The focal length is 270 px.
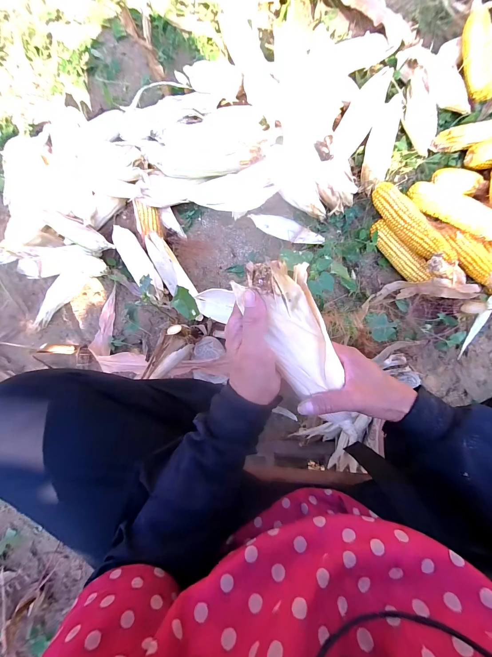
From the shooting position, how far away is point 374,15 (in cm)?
64.2

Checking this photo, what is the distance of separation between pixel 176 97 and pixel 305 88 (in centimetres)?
31.2

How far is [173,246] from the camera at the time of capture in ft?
2.170

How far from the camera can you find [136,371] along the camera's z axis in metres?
0.579

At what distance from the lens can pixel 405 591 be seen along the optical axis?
7.11 inches

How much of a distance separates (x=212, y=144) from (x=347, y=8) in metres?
0.522

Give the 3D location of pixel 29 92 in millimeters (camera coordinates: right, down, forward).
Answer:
(-642, -699, 800)

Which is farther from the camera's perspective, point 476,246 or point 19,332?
point 19,332

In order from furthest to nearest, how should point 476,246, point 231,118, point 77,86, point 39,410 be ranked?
point 77,86 → point 231,118 → point 476,246 → point 39,410

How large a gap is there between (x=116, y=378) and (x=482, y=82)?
38.42 inches

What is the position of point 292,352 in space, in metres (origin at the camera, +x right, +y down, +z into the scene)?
(0.046, 0.024, 0.267)

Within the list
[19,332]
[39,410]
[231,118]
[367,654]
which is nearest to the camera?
[367,654]

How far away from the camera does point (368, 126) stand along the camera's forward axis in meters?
0.632

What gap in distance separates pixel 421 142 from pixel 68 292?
0.927 m

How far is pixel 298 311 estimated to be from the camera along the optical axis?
0.841 ft

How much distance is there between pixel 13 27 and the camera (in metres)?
0.833

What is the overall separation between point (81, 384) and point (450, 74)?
0.963 m

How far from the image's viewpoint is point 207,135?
2.045 ft

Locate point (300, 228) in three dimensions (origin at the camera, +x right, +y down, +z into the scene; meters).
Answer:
(0.126, -0.229, 0.620)

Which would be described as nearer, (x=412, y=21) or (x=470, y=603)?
(x=470, y=603)

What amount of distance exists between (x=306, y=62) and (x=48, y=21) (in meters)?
0.814

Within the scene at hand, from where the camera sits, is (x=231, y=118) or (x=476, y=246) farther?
(x=231, y=118)

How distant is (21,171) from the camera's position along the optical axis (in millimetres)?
653
